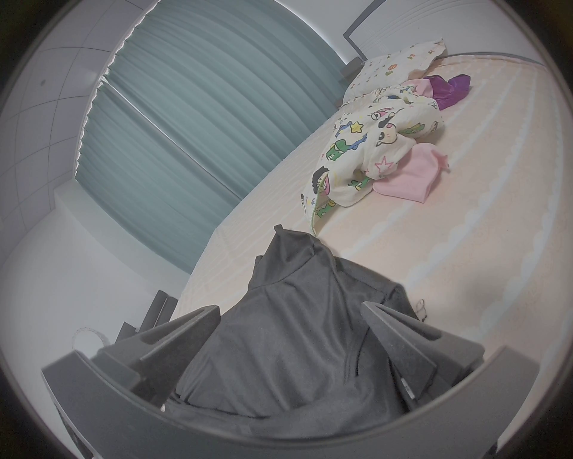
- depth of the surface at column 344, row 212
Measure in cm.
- That's 25.6 cm.
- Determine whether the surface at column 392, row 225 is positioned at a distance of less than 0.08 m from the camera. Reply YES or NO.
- NO
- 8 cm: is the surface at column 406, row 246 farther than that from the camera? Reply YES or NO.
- YES
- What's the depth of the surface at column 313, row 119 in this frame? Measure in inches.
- I'd say 50.0 in.
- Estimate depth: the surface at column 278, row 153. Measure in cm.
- The surface at column 278, row 153 sits about 142.7 cm away.
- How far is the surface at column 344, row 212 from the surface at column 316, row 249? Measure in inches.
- Roughly 3.4 in in a straight line.
